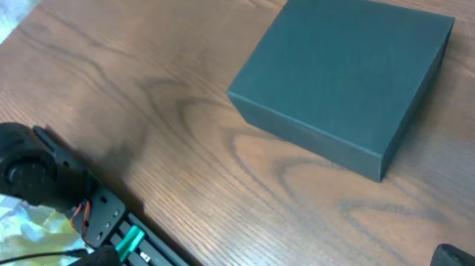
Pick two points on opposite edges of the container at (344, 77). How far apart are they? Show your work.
Actual span ≈ 19.3 cm
Opposite edges: (300, 146), (371, 1)
Apparent span = sqrt((371 - 300)^2 + (146 - 1)^2) = 161 px
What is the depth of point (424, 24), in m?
0.344
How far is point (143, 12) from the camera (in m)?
0.639
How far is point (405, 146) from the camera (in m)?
0.384
